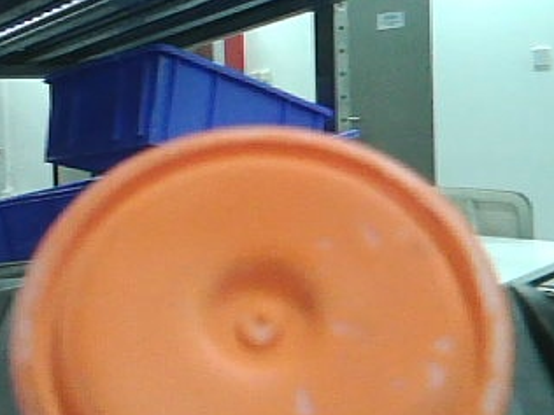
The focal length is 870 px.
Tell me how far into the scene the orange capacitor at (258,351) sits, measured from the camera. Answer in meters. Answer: Around 0.083 m.
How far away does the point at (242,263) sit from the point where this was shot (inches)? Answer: Looks like 3.4 in.
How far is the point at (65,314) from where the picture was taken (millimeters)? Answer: Somewhere near 83 mm.
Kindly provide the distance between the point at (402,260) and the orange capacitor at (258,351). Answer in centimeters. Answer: Approximately 1.7 cm.
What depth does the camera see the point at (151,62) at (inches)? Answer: I'd say 58.3 in.
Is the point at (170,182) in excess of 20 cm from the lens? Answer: no
